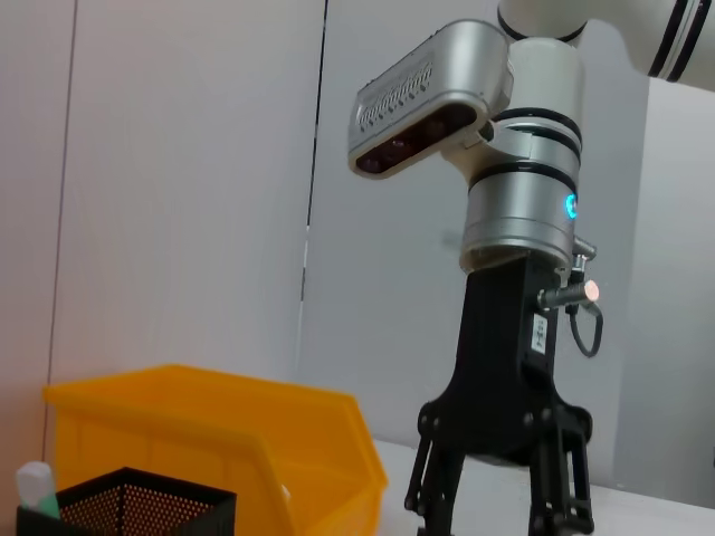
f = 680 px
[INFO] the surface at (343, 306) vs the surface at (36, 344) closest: the surface at (36, 344)
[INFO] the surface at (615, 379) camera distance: 0.781 metres
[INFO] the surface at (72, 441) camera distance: 0.484 metres
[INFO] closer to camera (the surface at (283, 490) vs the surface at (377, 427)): the surface at (283, 490)
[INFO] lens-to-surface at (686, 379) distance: 2.252 metres
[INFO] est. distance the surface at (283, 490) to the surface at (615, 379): 0.504 metres
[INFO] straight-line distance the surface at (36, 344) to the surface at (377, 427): 0.463 metres
